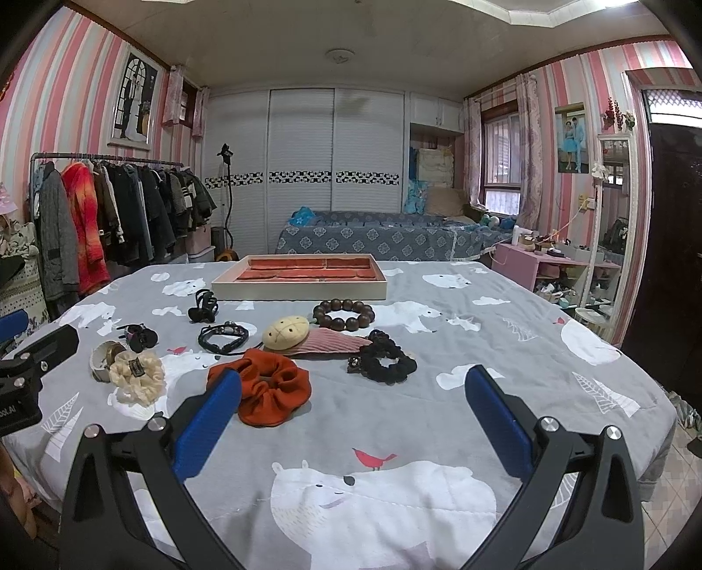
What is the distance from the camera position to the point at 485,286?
21.74 inches

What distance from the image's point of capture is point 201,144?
10.151ft

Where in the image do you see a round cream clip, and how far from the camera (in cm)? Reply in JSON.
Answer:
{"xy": [285, 333], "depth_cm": 29.8}

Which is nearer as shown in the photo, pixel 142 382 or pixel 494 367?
pixel 142 382

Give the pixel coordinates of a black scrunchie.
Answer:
[386, 358]

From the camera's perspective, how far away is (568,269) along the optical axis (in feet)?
5.569

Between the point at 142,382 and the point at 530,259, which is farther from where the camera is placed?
the point at 530,259

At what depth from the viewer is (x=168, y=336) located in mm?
334

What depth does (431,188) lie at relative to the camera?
3.746 meters

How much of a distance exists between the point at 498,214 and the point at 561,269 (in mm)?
1601

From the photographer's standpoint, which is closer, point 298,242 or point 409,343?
point 409,343

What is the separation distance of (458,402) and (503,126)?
3960 millimetres

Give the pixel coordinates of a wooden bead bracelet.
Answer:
(345, 315)

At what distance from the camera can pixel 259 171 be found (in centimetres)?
341.5

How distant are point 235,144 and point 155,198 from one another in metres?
2.131

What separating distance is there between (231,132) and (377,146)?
2136 mm

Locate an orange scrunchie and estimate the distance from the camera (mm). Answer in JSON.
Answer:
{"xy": [263, 390], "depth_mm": 214}

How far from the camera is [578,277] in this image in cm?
170.8

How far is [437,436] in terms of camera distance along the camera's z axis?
19.4cm

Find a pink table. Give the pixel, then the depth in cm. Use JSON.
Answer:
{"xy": [538, 260], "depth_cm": 151.7}

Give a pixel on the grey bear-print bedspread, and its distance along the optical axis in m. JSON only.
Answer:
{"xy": [431, 420], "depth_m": 0.212}

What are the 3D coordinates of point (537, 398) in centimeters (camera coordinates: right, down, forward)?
(19.7, 11.7, 21.9)

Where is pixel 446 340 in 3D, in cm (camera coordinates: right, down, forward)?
(13.0, 7.1, 35.0)
